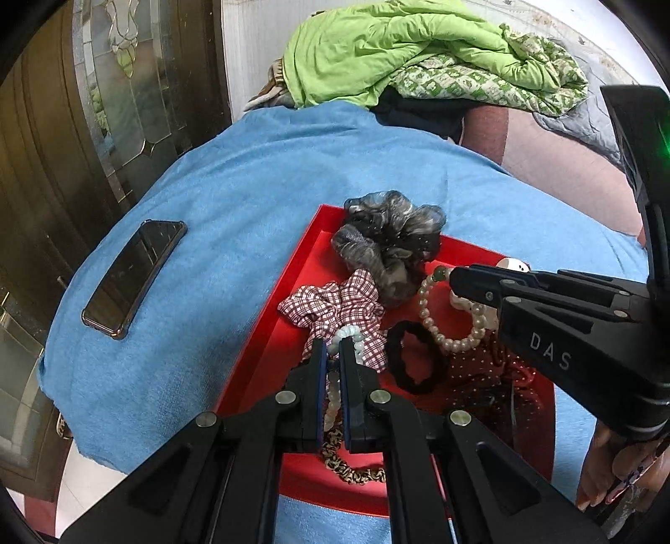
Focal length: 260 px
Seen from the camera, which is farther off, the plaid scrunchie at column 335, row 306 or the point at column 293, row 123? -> The point at column 293, row 123
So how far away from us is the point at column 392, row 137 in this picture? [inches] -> 18.0 in
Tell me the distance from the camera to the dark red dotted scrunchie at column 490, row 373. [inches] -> 5.6 in
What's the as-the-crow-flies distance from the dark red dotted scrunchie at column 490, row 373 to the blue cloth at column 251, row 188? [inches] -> 13.2 in
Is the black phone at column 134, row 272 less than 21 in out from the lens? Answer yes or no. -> Yes
